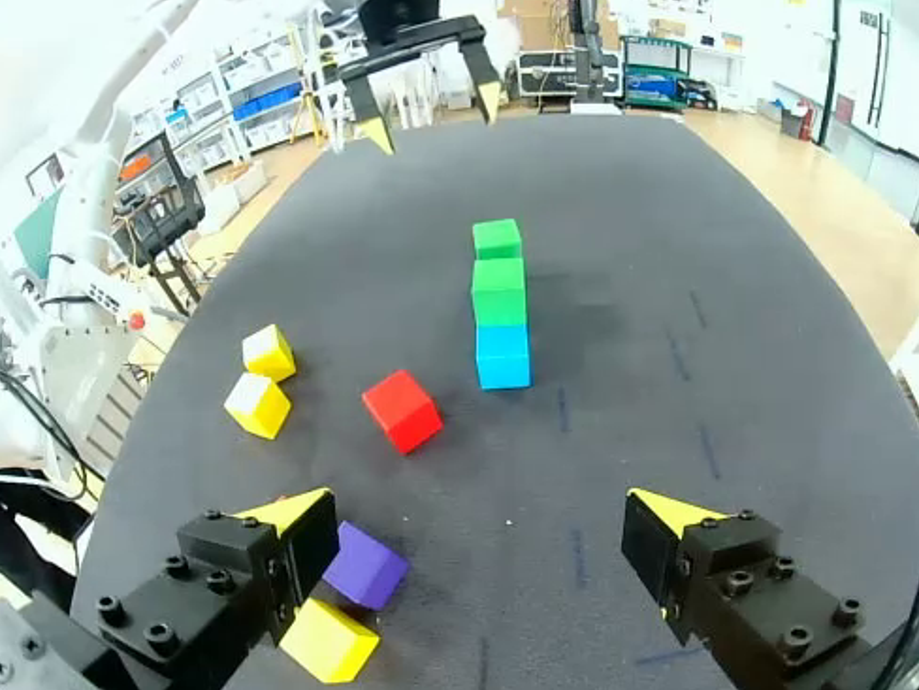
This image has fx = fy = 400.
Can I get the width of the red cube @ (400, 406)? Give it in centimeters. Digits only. 3.1
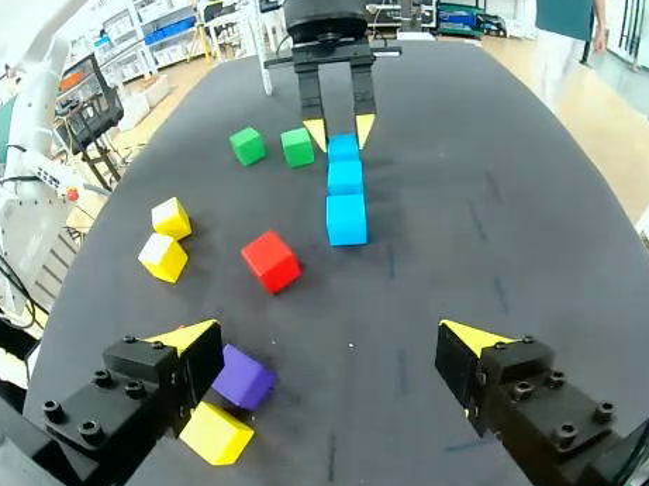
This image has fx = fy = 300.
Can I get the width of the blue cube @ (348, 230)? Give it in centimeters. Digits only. 2.9
